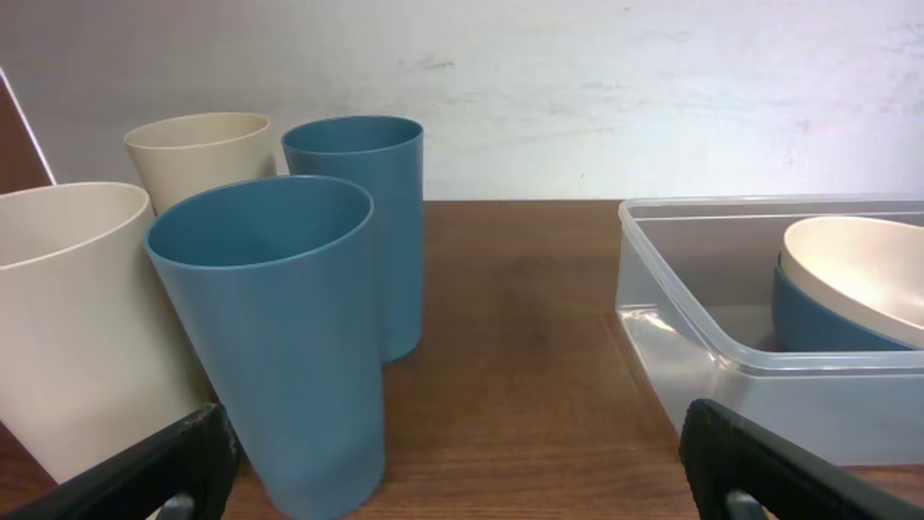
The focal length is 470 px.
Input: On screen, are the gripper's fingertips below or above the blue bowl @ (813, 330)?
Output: Below.
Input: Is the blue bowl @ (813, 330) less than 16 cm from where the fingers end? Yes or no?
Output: No.
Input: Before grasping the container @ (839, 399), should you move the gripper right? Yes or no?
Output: Yes.
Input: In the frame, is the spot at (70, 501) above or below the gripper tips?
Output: Below.
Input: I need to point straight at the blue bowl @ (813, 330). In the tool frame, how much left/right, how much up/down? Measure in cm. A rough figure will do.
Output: 23 cm right, then 10 cm down.
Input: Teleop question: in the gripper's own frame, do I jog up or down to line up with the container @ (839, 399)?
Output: Down.
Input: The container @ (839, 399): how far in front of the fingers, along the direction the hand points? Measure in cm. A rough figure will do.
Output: Roughly 11 cm.
